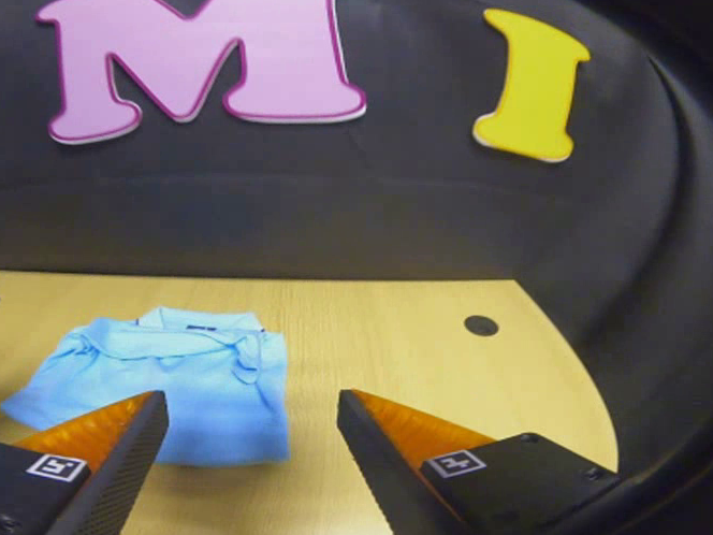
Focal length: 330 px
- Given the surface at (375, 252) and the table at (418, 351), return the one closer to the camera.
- Going with the table at (418, 351).
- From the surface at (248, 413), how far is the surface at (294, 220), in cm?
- roughly 29.4 cm
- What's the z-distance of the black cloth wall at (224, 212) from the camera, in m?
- It's 0.415 m away.
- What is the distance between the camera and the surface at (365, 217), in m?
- It's roughly 0.468 m from the lens.
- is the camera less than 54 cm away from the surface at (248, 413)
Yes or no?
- yes
